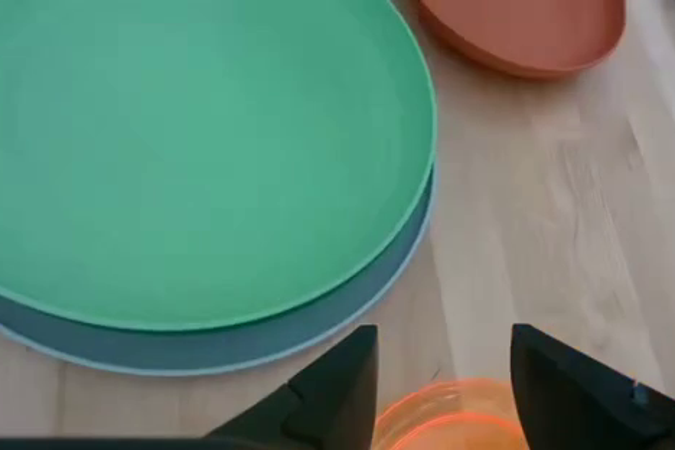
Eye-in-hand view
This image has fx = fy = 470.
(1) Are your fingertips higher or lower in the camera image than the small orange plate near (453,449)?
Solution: higher
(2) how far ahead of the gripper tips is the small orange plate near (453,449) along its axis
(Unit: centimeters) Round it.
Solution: 10 cm
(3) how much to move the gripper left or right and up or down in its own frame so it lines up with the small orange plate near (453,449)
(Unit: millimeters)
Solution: 19 mm right, then 119 mm down
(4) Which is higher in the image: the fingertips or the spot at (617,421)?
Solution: the fingertips
